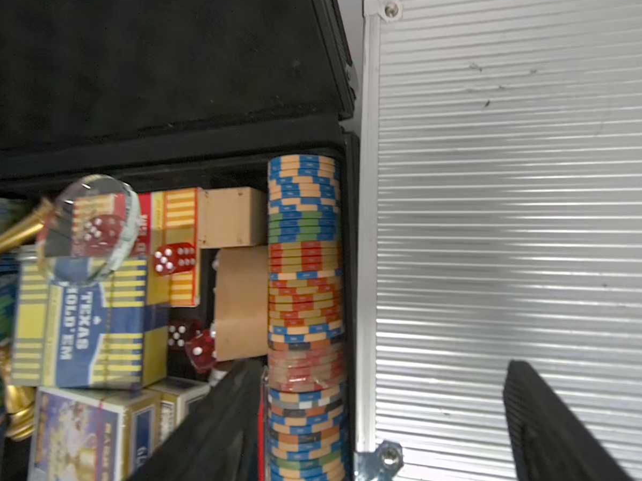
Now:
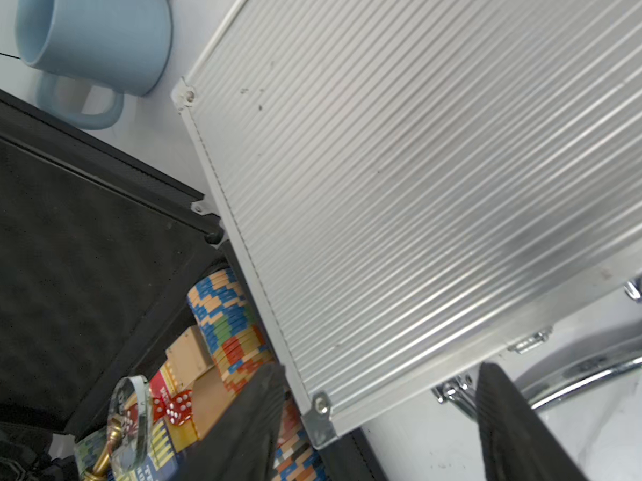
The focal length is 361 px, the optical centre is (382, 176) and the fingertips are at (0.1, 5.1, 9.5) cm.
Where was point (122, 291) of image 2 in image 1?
[172, 82]
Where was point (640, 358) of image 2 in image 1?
out of view
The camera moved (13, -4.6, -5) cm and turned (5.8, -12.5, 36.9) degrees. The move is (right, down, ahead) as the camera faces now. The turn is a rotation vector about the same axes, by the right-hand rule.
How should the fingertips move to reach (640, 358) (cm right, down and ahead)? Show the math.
In image 1: out of view, so can't triangulate
Depth by eye: about 15.4 cm
Right of the camera: about 11.0 cm
Down from the camera: about 7.3 cm
Offset = (right, down, depth) - fingertips = (11.0, 7.3, 15.4) - (0.1, 5.1, 9.5) = (10.9, 2.2, 5.9) cm
Between the fingers? no
